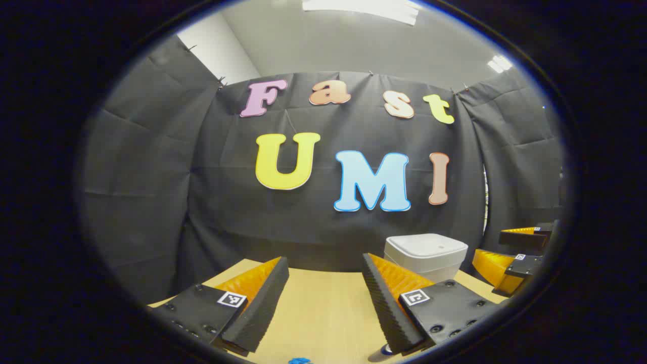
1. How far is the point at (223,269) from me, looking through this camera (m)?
Maybe 0.777 metres.
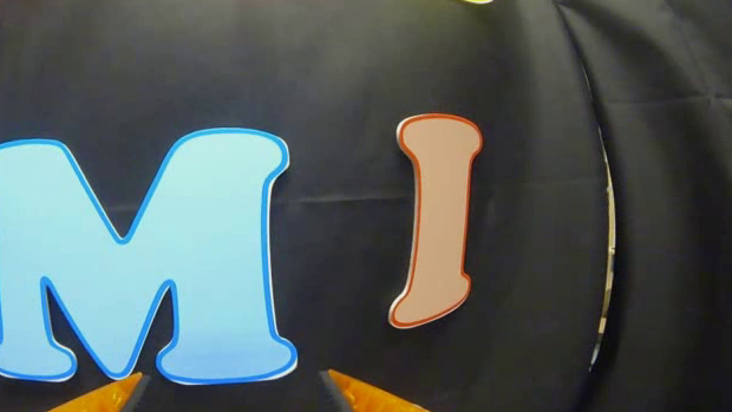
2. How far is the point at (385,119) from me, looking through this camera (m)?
Maybe 0.422 metres.
